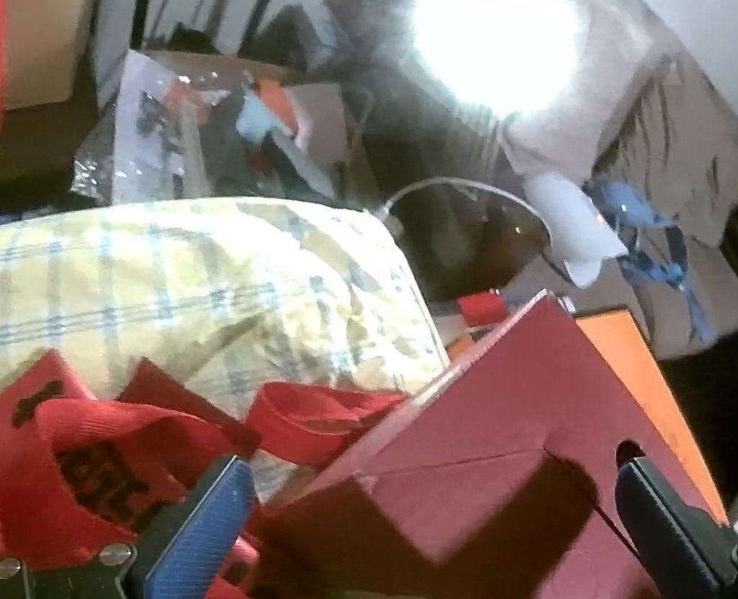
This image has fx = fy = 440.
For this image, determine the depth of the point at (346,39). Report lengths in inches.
28.4 in.

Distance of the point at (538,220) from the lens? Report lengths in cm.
43.9 cm.

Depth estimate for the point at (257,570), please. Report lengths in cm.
13.4 cm.

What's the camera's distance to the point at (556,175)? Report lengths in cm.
73.8 cm.

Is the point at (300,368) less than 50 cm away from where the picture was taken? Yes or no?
Yes.

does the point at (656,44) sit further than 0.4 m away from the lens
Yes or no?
Yes.

